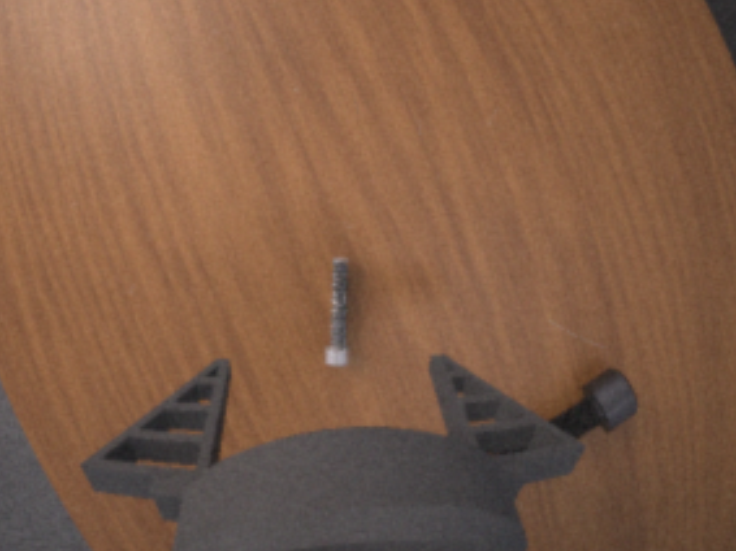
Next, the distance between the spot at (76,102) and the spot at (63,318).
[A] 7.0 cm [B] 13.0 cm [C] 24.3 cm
[B] 13.0 cm
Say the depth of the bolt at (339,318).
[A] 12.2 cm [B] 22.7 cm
[B] 22.7 cm
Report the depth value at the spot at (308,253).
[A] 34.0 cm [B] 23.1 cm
[B] 23.1 cm
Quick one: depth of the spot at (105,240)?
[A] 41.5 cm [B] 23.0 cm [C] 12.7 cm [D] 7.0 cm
[B] 23.0 cm
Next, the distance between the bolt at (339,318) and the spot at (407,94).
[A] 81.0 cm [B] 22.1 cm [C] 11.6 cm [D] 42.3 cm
[C] 11.6 cm
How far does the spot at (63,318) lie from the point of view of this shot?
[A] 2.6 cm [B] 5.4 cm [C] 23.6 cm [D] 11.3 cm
[C] 23.6 cm
